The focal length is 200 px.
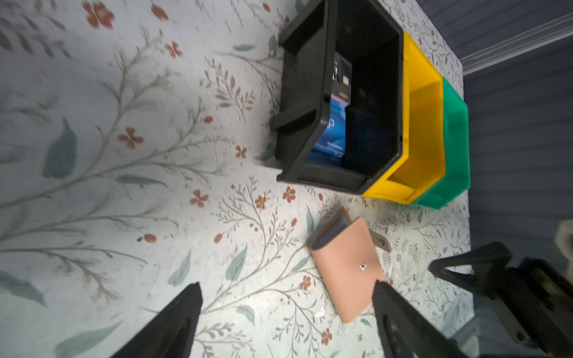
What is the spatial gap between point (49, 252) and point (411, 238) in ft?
1.520

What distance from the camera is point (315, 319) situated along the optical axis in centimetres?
23.2

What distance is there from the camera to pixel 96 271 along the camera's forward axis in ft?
0.427

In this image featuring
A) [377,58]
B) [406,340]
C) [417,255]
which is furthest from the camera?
[417,255]

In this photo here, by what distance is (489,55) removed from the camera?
0.616 metres

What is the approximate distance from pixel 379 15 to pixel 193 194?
244mm

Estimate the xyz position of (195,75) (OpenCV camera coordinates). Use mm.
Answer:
(-78, -83, 172)

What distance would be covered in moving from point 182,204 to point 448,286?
1.966 ft

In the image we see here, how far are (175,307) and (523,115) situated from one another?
882mm

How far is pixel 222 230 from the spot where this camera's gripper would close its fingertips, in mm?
101

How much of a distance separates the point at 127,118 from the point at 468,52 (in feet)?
2.996

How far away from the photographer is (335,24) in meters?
0.158

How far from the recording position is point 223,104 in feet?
0.604

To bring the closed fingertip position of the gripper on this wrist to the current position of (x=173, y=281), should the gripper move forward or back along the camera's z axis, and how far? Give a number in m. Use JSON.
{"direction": "forward", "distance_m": 0.060}

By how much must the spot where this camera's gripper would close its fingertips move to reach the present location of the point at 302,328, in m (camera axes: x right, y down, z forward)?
(0.018, 0.102, 0.126)

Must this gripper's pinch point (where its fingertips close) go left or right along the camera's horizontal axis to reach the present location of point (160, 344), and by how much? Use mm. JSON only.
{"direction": "left", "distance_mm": 40}

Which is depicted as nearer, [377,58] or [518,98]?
[377,58]

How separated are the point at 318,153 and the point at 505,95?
0.737 m

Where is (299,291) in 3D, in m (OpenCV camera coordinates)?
(0.014, 0.115, 0.221)

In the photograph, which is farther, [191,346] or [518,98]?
[518,98]

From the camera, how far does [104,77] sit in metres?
0.137

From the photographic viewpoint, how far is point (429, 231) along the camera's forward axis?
1.403 feet

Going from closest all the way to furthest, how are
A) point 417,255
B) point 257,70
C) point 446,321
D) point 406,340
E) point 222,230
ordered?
point 406,340 → point 222,230 → point 257,70 → point 417,255 → point 446,321

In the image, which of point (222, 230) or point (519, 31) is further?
point (519, 31)

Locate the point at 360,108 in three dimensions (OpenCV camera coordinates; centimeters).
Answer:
(9.4, -8.3, 25.3)

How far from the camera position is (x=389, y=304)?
8.0cm

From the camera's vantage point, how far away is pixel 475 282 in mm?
241
